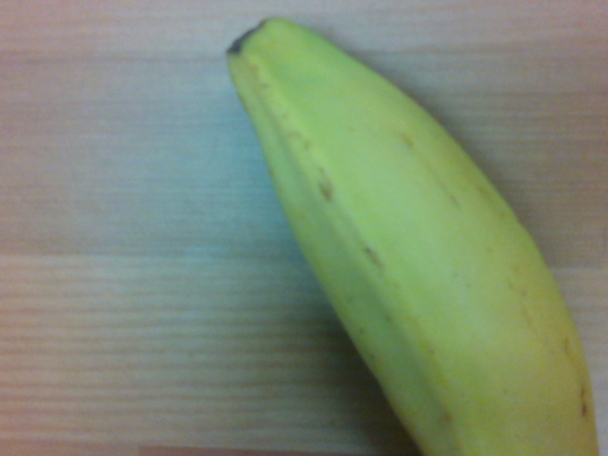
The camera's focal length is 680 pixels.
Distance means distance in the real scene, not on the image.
the spot at x=521, y=67 → the spot at x=396, y=437 length: 0.086 m
the spot at x=521, y=67 range from camera: 0.144 m
the spot at x=396, y=437 distance from lens: 0.157 m
sensor-to-spot at x=562, y=180 distance: 0.146 m
3D distance between the spot at x=105, y=371 and the spot at x=251, y=385: 0.034 m
the spot at x=473, y=58 to the spot at x=562, y=180 dist: 0.032 m
